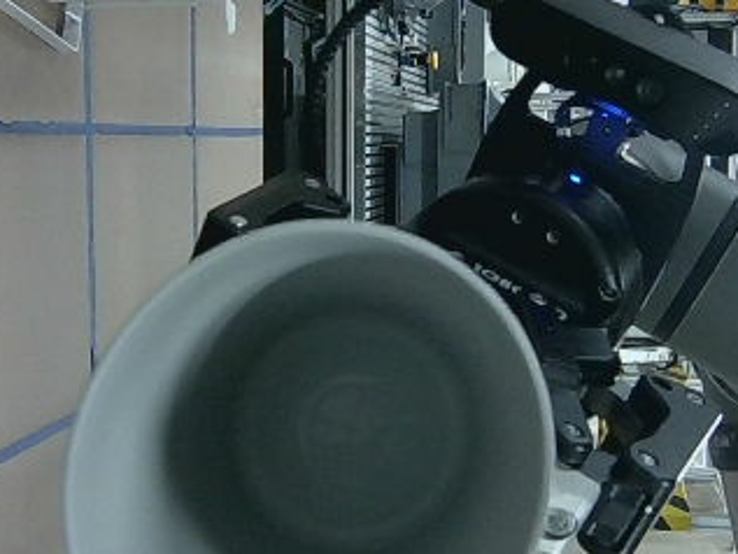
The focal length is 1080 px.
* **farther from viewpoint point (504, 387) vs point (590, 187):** point (590, 187)
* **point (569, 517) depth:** 238 mm
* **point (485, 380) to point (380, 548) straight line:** 43 mm
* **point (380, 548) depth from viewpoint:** 213 mm
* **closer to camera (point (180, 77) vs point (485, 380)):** point (485, 380)
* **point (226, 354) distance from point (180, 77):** 914 mm
